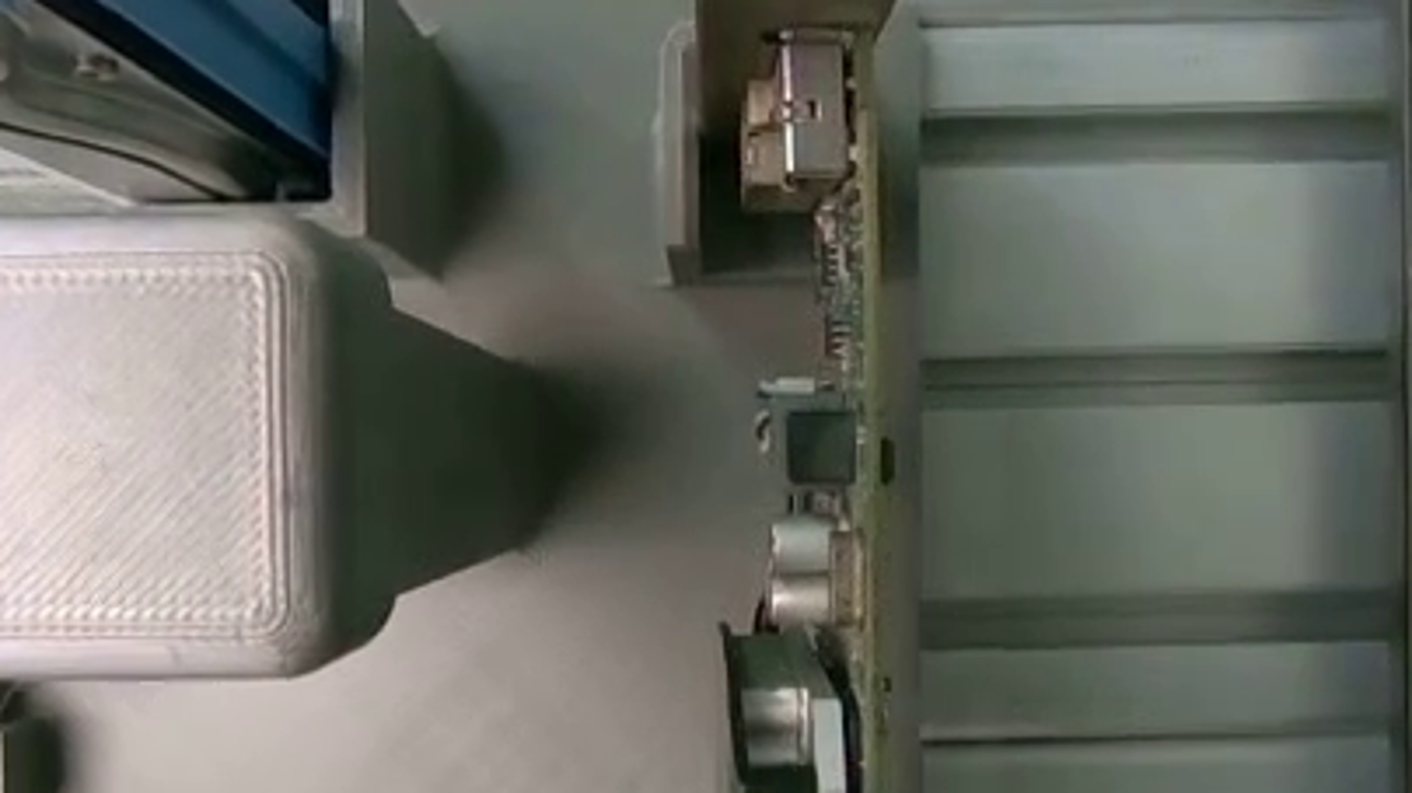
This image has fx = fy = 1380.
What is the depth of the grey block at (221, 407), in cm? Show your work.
Physical span ≈ 2.8 cm
Edge pixels: (211, 212), (237, 680)
Span in pixels = √((237 - 211)² + (680 - 212)²) = 469 px
Distance = focal length × physical span / span in pixels = 1380 × 2.8 / 469 = 8.2 cm
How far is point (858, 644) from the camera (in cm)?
14.5
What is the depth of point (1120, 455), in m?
0.225
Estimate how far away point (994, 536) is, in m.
0.226
